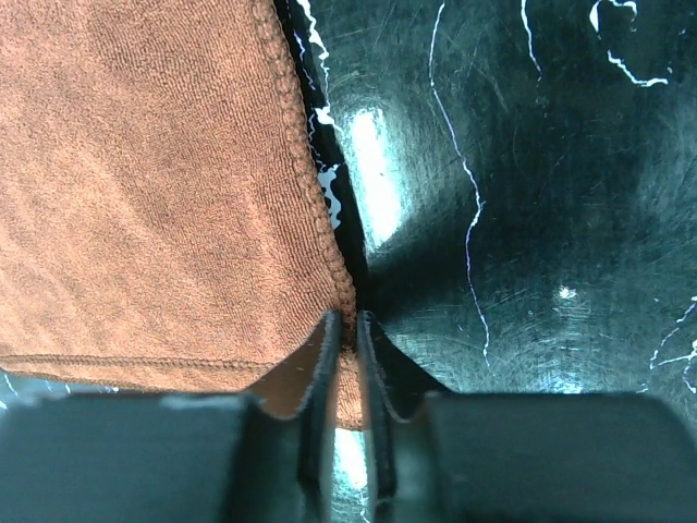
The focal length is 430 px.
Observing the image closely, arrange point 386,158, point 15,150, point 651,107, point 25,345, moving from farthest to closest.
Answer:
point 25,345
point 15,150
point 386,158
point 651,107

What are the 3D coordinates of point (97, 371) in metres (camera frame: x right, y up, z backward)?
(-0.144, -0.059, -0.238)

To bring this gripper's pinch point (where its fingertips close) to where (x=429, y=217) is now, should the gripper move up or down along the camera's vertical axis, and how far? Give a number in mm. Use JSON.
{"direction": "up", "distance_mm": 34}

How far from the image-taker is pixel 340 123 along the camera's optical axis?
12.4 centimetres

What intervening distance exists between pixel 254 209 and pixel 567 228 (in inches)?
3.72

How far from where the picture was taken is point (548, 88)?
10.0cm

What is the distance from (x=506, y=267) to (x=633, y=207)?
35 mm

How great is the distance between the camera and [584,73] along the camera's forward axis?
9.6 centimetres

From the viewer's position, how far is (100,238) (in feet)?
0.590

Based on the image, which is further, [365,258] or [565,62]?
[365,258]

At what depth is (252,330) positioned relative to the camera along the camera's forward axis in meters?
0.170

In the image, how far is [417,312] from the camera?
0.142m

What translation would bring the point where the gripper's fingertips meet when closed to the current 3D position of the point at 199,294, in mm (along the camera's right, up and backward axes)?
(-60, 8, -23)

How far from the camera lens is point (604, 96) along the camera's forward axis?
0.316ft

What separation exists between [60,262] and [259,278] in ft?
0.374

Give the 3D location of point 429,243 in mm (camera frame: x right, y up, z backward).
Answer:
(23, 7, -130)

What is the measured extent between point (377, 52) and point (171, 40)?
63 mm

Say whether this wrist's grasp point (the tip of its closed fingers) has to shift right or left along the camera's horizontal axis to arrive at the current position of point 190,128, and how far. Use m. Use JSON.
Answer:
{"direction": "left", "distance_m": 0.051}

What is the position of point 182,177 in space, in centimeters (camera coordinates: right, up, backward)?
(-5.9, 3.1, -14.7)

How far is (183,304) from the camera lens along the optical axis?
0.587ft

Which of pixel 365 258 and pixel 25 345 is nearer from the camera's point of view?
pixel 365 258

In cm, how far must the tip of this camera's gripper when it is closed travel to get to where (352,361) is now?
1.8

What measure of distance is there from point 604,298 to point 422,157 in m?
0.064

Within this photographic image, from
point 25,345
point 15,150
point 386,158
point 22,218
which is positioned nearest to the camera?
point 386,158

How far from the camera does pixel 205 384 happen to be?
0.662 ft

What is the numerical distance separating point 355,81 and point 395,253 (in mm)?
52

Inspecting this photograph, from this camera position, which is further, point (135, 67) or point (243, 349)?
point (243, 349)
